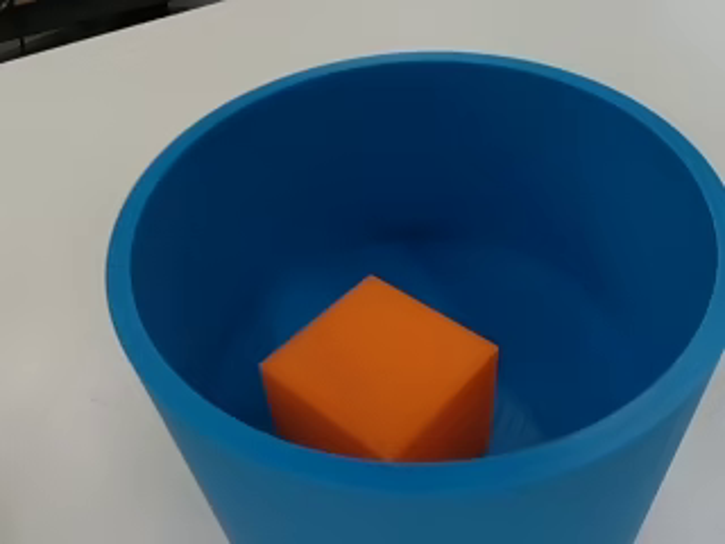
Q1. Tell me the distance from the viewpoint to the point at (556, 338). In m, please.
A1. 0.262m

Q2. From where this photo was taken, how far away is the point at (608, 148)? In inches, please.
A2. 8.7in

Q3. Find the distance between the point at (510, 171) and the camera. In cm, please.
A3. 25.3cm

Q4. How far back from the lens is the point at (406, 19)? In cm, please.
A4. 47.9cm

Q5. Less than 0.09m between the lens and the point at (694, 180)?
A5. nope

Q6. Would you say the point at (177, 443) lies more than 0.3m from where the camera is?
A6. nope

